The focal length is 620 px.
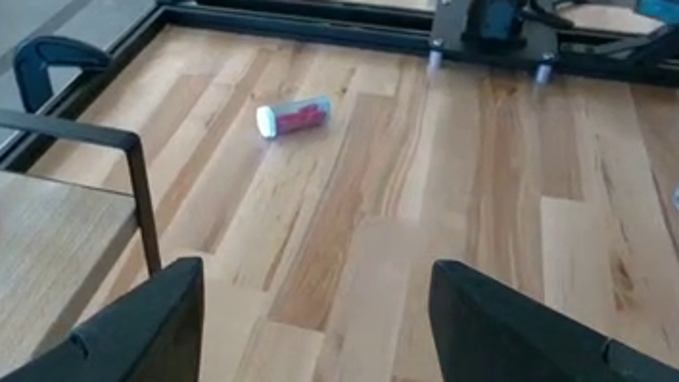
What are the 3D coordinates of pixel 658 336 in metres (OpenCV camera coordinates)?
(0.195, 0.090, 0.405)

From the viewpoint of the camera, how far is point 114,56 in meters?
0.608

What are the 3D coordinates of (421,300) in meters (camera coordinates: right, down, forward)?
(0.052, 0.071, 0.416)

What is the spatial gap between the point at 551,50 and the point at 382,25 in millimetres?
176

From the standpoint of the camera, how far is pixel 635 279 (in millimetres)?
441

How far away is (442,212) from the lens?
483mm

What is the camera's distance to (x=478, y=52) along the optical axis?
2.099 ft

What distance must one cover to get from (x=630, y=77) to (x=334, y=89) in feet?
0.958

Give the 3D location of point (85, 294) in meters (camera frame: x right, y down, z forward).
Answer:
(-0.096, 0.039, 0.226)

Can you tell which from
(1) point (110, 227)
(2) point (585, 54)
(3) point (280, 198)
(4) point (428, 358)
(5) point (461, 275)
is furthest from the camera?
(2) point (585, 54)

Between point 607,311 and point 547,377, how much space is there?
1.241ft

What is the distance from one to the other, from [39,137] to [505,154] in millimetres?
397

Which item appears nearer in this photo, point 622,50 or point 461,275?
point 461,275

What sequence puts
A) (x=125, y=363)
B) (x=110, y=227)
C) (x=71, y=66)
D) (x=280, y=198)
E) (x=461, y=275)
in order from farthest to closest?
1. (x=71, y=66)
2. (x=280, y=198)
3. (x=110, y=227)
4. (x=461, y=275)
5. (x=125, y=363)

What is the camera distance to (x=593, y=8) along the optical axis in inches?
30.11

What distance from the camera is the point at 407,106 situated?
59.2 centimetres

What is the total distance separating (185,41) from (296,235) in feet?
1.072

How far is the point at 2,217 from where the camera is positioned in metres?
0.247

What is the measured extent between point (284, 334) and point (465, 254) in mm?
144

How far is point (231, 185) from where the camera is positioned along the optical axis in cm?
49.3

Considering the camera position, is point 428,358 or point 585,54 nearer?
point 428,358

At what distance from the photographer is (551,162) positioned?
536 mm
